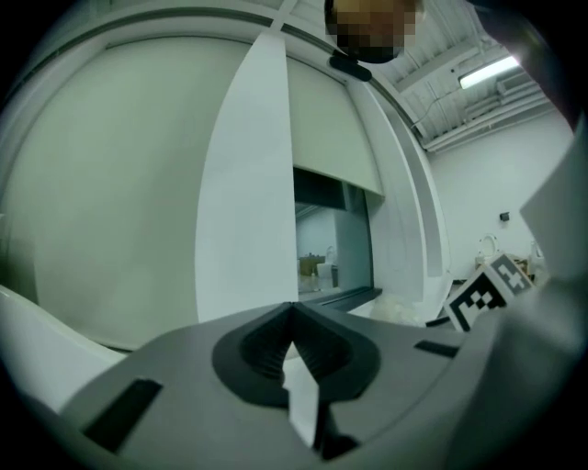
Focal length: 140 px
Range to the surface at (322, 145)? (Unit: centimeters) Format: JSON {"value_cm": 63.9}
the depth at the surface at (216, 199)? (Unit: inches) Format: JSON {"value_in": 10.5}
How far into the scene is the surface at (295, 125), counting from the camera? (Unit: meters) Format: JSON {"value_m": 0.578}
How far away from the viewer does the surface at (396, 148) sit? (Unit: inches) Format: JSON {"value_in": 29.7}
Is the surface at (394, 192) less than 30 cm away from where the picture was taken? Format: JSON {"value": false}
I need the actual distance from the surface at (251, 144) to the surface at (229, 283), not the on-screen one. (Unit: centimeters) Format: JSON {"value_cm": 33.9}
